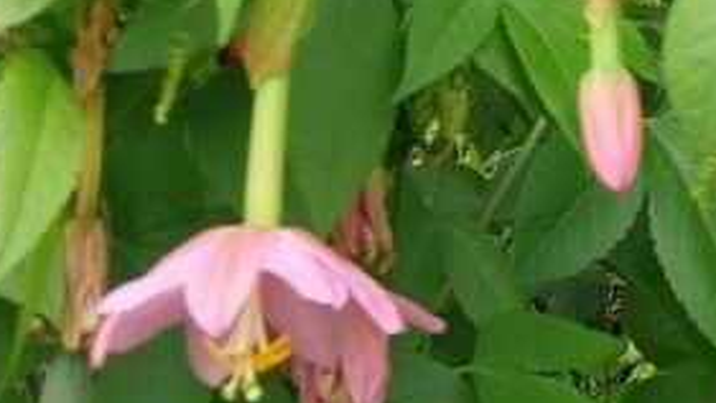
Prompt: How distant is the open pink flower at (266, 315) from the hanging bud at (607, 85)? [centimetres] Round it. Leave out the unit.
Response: 10

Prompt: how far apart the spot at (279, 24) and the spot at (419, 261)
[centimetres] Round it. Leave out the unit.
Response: 19

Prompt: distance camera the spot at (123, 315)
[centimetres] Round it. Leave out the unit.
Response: 71

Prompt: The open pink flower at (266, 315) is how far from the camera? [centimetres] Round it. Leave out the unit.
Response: 75

